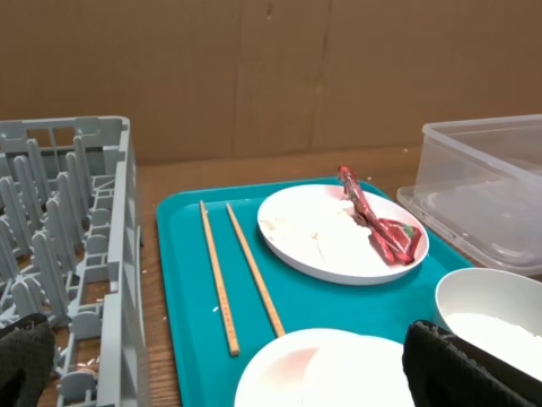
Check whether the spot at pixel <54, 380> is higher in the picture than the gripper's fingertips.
no
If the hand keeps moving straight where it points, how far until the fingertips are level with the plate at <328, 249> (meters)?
around 0.263 meters
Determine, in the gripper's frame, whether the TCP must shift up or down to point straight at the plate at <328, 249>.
down
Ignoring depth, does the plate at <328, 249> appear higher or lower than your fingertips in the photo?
higher
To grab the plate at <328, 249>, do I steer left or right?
right
